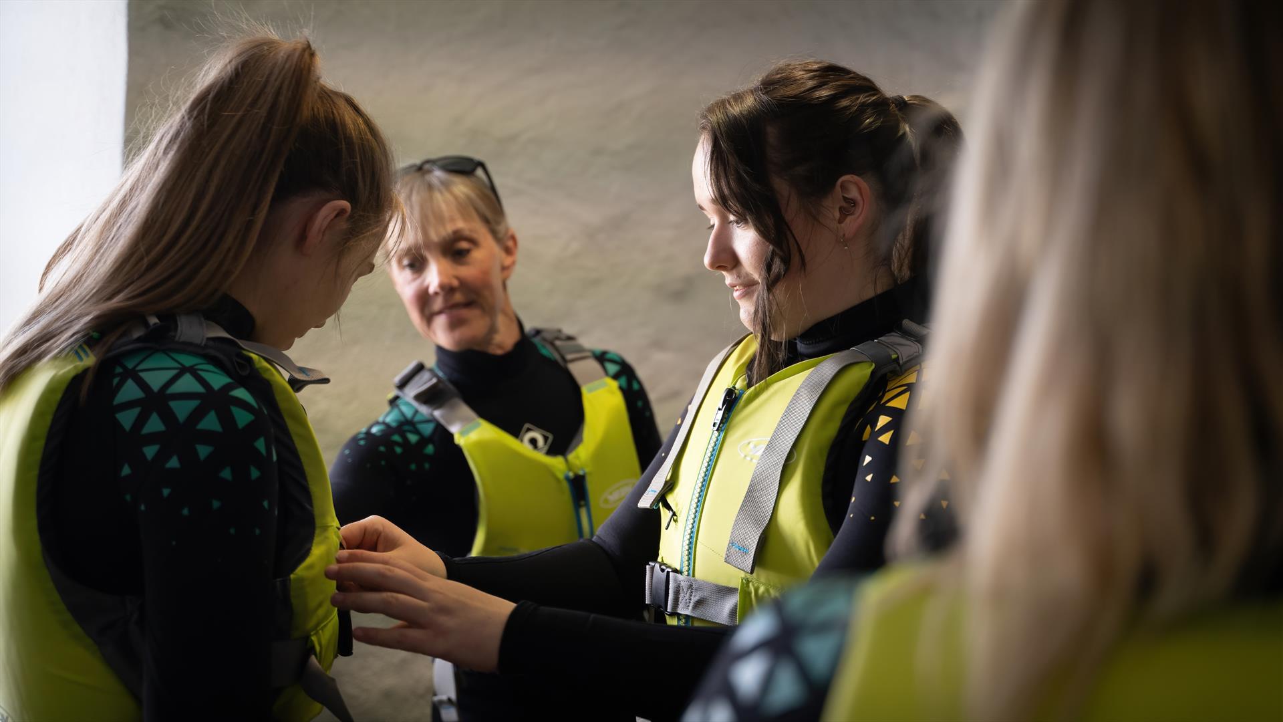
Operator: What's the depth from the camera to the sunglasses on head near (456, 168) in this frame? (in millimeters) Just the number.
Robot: 1736
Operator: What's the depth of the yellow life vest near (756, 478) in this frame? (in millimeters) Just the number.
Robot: 1057
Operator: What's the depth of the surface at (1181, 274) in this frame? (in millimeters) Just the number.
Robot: 588
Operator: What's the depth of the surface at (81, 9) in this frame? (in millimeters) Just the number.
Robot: 1759
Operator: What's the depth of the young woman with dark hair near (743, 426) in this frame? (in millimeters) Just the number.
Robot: 1130
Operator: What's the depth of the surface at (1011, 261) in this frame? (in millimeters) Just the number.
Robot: 614
